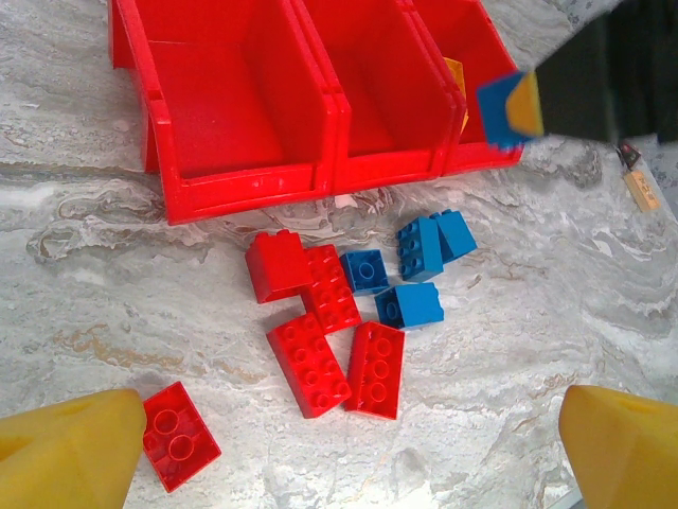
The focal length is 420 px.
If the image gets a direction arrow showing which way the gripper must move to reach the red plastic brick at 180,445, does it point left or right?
Left
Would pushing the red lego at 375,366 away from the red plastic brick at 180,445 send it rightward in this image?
Yes
